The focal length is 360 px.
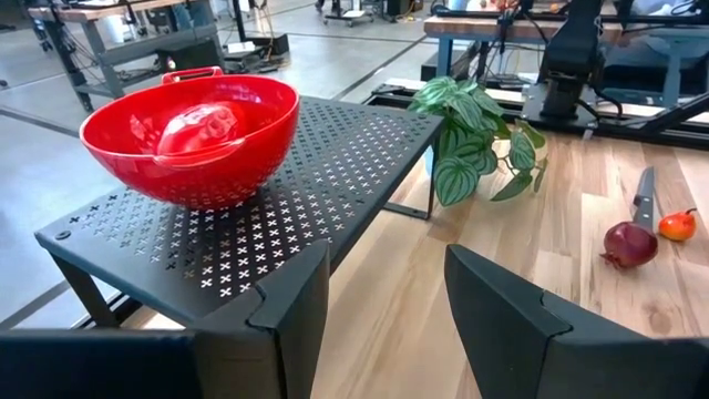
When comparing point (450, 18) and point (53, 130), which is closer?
point (450, 18)

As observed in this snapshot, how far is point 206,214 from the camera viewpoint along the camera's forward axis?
284 millimetres

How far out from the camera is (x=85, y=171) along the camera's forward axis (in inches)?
95.83

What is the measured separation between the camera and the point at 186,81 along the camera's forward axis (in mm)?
313

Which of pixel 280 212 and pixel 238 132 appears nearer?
pixel 238 132

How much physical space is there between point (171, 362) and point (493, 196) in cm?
49.6

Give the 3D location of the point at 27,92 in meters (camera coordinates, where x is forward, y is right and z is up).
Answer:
(3.935, -3.649, 1.221)

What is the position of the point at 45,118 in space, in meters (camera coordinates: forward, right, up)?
(3.294, -2.884, 0.787)

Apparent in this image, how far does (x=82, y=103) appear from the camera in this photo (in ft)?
11.50

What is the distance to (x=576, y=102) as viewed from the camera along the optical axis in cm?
65.0

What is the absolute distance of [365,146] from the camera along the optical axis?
360mm

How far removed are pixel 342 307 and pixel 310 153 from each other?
161 millimetres

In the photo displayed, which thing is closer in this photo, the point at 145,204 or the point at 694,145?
the point at 145,204

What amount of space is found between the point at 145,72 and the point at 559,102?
148.07 inches

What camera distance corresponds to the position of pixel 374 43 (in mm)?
5099

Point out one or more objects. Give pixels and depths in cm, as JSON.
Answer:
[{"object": "red oblong fruit", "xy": [199, 126], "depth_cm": 23.8}]

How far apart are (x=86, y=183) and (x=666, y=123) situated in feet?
9.33

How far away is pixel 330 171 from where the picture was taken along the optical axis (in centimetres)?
32.5
